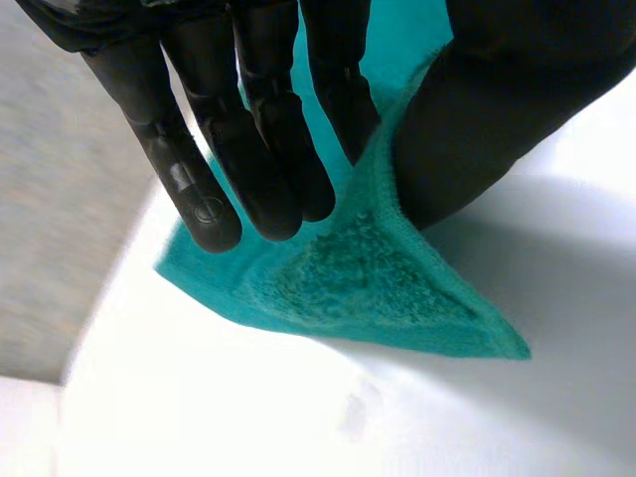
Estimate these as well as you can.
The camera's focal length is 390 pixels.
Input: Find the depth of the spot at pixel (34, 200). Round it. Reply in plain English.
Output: Somewhere near 56 cm.
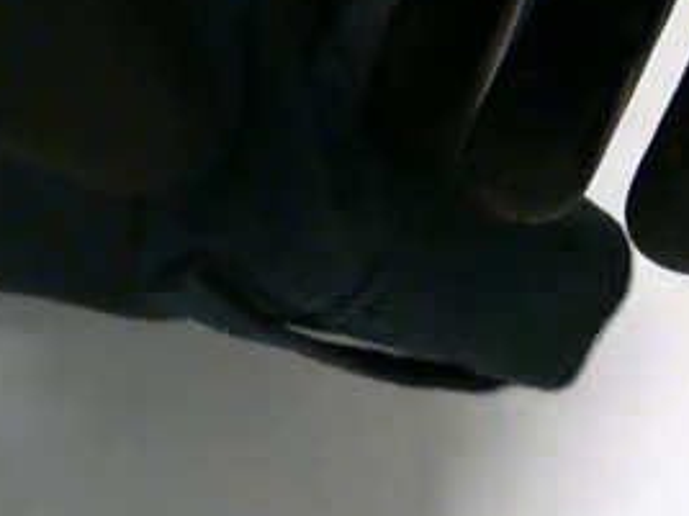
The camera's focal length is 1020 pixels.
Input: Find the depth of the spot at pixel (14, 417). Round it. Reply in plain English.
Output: Somewhere near 15 cm.
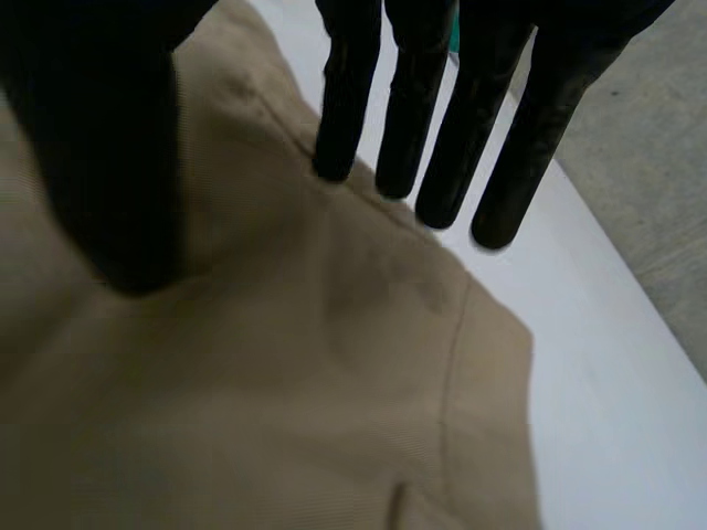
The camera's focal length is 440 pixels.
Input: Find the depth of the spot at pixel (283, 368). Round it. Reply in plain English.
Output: Somewhere near 14 cm.
